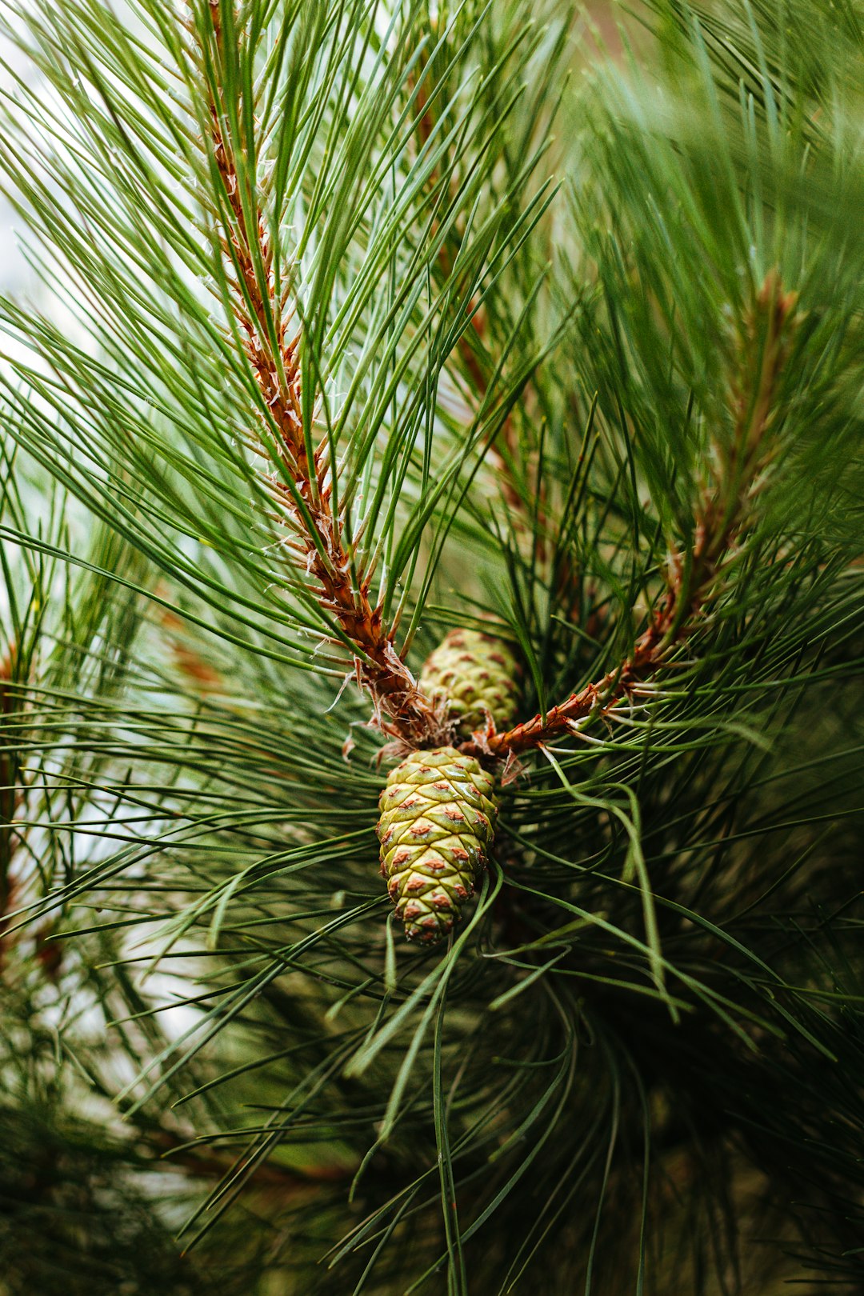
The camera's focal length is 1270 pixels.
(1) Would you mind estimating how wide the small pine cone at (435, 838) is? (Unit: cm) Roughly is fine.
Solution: About 3 centimeters.
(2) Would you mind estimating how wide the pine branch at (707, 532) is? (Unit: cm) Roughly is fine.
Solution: About 1 centimeter.
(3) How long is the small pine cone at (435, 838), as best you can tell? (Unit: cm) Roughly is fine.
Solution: About 5 centimeters.
